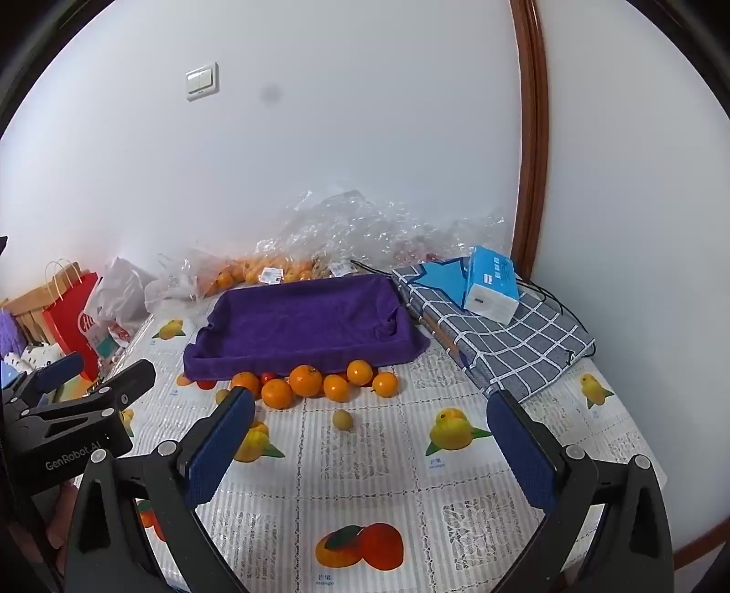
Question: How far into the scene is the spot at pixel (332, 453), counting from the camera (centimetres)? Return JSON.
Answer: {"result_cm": 28.6}

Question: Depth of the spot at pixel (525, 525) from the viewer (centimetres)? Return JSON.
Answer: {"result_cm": 19.0}

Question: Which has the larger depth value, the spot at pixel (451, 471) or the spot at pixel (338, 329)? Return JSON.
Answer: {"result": "spot at pixel (338, 329)"}

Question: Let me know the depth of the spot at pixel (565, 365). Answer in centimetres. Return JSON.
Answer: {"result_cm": 33.9}

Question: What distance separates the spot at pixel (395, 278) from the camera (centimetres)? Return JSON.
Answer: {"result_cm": 51.7}

